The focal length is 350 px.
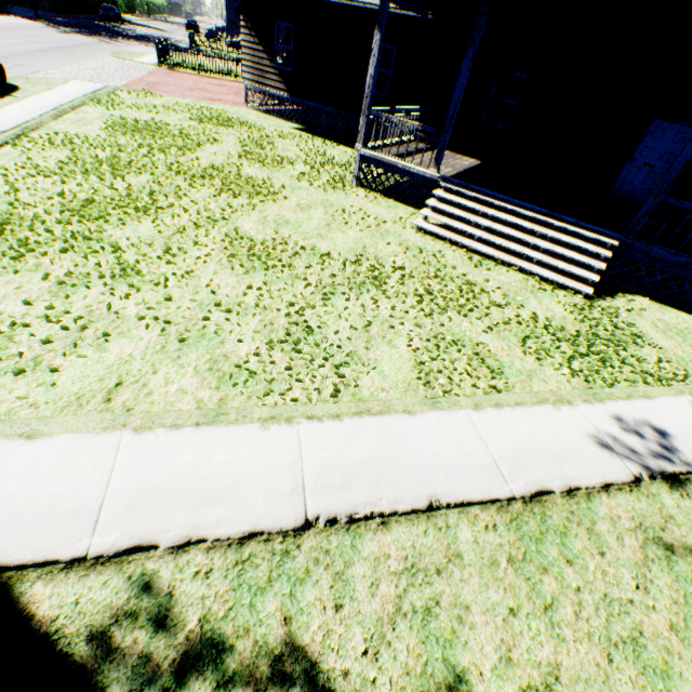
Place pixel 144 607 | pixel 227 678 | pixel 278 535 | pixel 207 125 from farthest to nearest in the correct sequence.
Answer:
pixel 207 125
pixel 278 535
pixel 144 607
pixel 227 678

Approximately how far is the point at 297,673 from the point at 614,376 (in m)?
6.07

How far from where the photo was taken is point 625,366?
609cm

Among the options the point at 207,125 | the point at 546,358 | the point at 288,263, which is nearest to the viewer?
the point at 546,358

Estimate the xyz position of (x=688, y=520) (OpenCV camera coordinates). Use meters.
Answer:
(3.82, 1.95, 3.86)

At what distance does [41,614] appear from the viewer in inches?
96.3

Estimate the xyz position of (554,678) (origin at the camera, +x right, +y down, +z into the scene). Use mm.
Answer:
(1591, 2541, 2645)

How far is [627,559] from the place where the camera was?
342cm

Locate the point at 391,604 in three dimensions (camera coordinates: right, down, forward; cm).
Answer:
(38, 212, 283)

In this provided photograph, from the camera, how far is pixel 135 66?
71.3 ft

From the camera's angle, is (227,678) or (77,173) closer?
(227,678)

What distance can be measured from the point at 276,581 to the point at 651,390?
6.17 m

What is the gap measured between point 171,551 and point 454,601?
240 cm

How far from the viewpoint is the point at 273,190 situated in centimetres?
970

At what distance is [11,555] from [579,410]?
20.8 feet

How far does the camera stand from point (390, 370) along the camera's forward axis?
16.5 ft

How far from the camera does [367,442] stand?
155 inches

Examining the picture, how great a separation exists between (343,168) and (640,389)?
1102 cm

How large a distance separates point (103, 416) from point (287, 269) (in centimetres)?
397

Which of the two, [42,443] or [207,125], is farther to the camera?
[207,125]

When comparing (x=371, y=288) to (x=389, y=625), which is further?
(x=371, y=288)

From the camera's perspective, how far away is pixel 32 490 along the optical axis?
119 inches

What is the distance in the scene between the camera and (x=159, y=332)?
15.9ft
